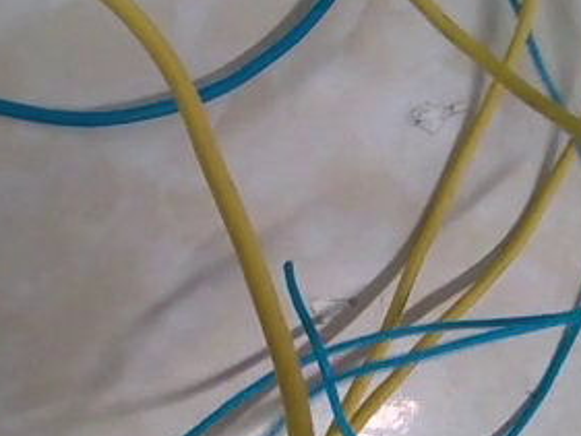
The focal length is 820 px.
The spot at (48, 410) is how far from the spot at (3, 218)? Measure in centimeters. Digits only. 3.8
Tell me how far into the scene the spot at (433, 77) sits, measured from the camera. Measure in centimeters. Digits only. 19.7
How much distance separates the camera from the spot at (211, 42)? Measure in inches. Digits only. 6.8
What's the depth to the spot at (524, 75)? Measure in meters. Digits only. 0.208
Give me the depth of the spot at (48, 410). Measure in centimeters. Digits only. 15.0
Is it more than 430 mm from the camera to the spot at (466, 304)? Nope
